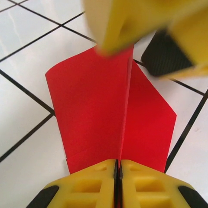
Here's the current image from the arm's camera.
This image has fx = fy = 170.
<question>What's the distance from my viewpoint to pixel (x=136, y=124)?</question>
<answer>139 mm</answer>
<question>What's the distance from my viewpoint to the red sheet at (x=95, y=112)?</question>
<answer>149 mm</answer>
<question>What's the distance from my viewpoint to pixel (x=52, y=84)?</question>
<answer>172 mm</answer>
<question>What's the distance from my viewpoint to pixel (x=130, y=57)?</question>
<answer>184 mm</answer>
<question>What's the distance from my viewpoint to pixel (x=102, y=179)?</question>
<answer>69 mm</answer>
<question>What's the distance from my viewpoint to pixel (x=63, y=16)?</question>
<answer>250 mm</answer>
